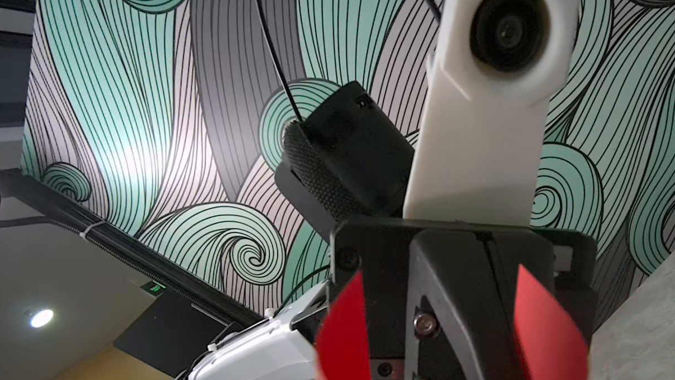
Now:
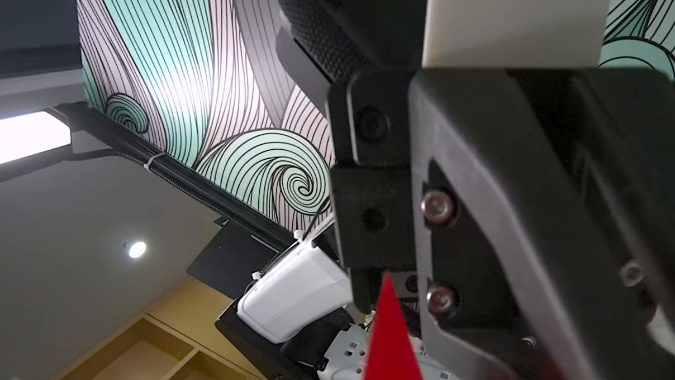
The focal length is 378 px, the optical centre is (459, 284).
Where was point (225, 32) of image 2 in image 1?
[187, 113]
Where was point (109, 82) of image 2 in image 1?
[51, 151]
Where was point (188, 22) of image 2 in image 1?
[149, 102]
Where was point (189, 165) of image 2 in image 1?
[131, 234]
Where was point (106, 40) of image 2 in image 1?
[55, 113]
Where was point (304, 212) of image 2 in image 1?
[253, 282]
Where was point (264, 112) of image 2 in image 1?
[220, 186]
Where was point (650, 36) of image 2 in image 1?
[570, 143]
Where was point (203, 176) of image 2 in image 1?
[145, 245]
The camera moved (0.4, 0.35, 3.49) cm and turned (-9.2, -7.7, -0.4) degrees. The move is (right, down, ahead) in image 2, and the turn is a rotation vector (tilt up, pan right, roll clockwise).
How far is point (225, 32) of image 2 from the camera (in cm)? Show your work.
In image 1: (187, 113)
Lens distortion: small, but non-square pixels can throw off triangulation
Depth by eye ≈ 56.3 cm
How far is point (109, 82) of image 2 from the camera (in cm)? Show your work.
In image 1: (51, 151)
Lens distortion: small, but non-square pixels can throw off triangulation
Depth by eye ≈ 66.1 cm
